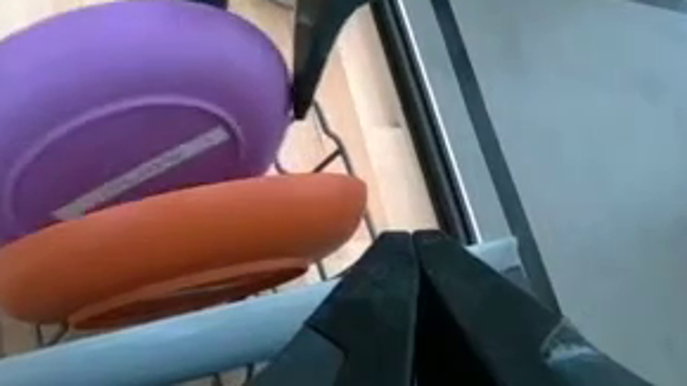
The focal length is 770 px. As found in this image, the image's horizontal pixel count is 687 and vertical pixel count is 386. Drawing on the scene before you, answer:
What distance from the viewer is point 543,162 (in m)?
1.96

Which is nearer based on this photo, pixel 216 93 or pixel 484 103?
pixel 216 93

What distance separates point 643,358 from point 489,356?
193.7 cm

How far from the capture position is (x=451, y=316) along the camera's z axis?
78 mm

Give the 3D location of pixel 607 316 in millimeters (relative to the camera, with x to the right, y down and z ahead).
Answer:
(622, 286, 1842)

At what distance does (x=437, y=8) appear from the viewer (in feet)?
6.63

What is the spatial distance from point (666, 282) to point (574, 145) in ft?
1.38

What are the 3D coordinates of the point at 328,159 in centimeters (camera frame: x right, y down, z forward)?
(-1.3, -2.8, 61.4)

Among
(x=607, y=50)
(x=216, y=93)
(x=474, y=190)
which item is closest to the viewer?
(x=216, y=93)

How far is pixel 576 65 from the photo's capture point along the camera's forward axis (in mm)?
2223

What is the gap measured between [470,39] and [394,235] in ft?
6.58

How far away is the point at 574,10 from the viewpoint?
2.35 metres

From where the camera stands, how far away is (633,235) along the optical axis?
6.602 ft

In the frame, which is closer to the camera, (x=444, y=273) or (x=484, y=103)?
(x=444, y=273)

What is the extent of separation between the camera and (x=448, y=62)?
1943 mm

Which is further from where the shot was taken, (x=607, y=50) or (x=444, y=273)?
(x=607, y=50)

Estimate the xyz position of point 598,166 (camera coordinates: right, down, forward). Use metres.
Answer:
(0.683, -0.074, 2.061)

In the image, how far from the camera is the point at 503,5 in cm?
217.0

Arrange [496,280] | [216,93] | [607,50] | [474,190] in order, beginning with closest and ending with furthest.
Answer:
1. [496,280]
2. [216,93]
3. [474,190]
4. [607,50]

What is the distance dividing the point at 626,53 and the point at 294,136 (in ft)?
6.70

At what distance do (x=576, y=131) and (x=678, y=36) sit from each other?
80.9 centimetres

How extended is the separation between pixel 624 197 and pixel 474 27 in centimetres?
60.9

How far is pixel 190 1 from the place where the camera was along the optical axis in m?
0.35
